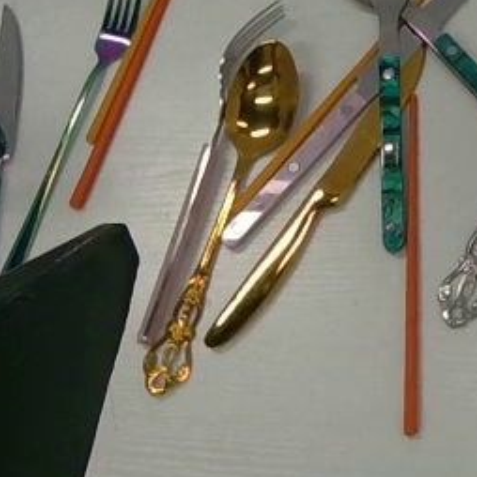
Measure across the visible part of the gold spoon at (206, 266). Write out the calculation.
Physical size ≈ 19.9 cm
Edges: (165, 392), (281, 43)
Size in pixels = √((281 − 165)² + (392 − 43)²) = 368 px
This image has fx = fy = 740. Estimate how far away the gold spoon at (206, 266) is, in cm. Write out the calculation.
Distance = focal length × physical size ÷ size in pixels = 740 × 19.9 ÷ 368 = 40.0 cm
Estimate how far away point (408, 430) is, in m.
0.36
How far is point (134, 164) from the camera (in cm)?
43.4
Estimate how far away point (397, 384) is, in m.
0.38
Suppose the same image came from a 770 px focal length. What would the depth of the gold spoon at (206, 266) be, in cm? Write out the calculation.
Distance = focal length × physical size ÷ size in pixels = 770 × 19.9 ÷ 368 = 41.6 cm
